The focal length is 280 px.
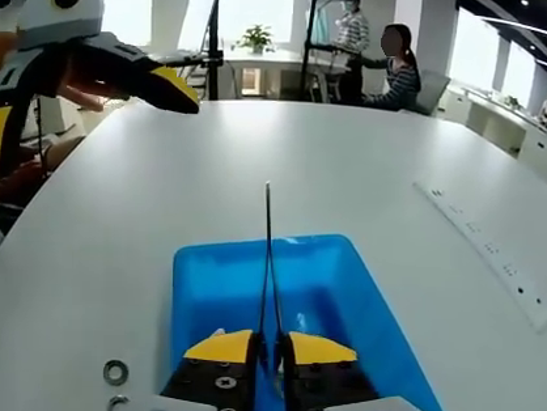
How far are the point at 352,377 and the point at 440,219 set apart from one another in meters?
0.318

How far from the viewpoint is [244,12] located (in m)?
3.330

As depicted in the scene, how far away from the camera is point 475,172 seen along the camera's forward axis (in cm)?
47.3

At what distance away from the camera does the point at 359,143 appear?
508 mm

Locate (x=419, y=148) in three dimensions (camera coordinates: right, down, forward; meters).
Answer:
(0.316, -0.124, 0.531)

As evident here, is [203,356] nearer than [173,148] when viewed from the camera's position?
Yes

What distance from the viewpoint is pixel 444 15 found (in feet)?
9.364

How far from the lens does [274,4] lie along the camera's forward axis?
3.333 meters

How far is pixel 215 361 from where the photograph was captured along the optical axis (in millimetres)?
79

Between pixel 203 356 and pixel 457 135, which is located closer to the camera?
pixel 203 356

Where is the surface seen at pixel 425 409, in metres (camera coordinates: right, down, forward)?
(0.076, 0.101, 0.093)

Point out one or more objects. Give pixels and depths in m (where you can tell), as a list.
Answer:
- tweezers (268, 255)
- container (323, 282): 0.207 m

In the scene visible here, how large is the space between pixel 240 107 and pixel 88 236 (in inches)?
19.69

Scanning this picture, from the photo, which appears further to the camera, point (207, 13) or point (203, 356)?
point (207, 13)

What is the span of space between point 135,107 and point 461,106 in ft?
9.854

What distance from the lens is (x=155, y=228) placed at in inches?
10.31

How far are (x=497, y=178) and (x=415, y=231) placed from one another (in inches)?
15.35

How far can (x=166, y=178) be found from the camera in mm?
344
